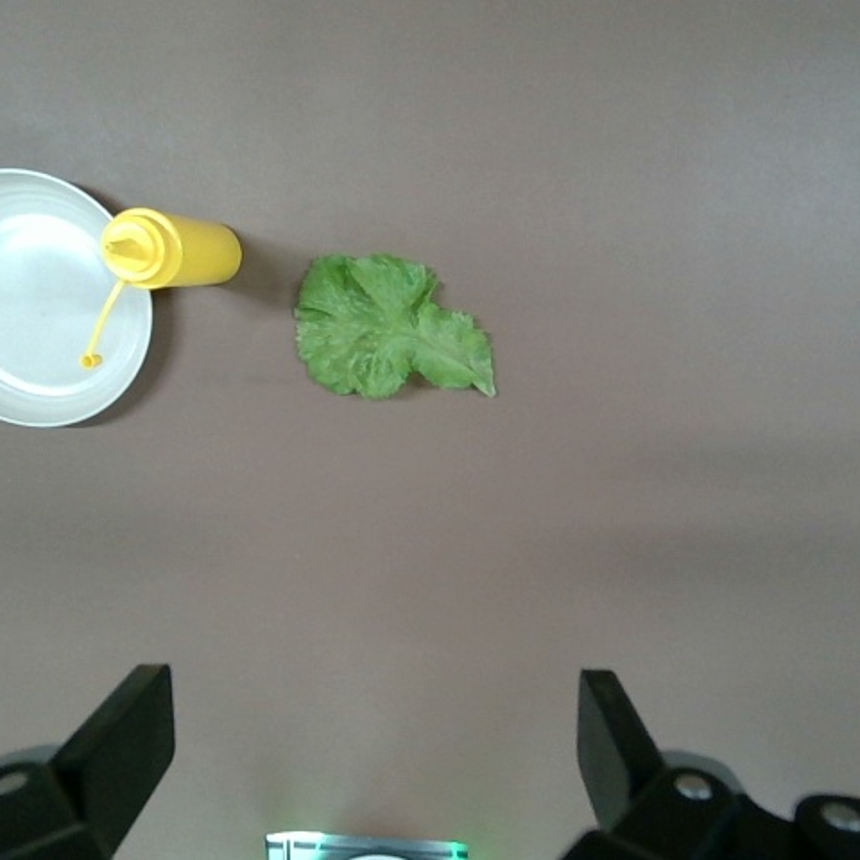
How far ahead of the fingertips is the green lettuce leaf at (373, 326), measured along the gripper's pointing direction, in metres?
0.397 m.
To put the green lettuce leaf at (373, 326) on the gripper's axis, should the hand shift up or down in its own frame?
Up.
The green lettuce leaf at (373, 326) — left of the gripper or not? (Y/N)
Y.
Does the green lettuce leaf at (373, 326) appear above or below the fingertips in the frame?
Above.
